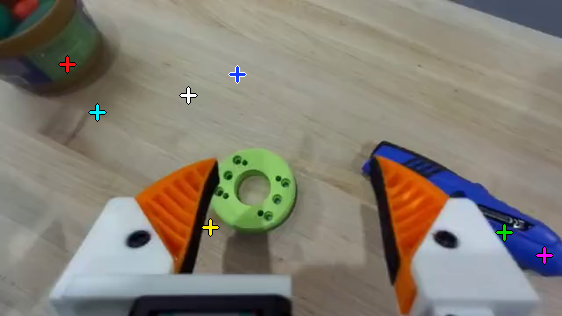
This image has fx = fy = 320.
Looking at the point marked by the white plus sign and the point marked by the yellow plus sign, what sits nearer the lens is the point marked by the yellow plus sign.
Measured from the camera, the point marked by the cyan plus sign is 394 millimetres away.
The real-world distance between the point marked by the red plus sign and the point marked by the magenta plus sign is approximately 516 millimetres.
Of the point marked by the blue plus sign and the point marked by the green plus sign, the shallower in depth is the point marked by the green plus sign.
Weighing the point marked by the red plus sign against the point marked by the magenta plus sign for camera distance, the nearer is the point marked by the magenta plus sign.
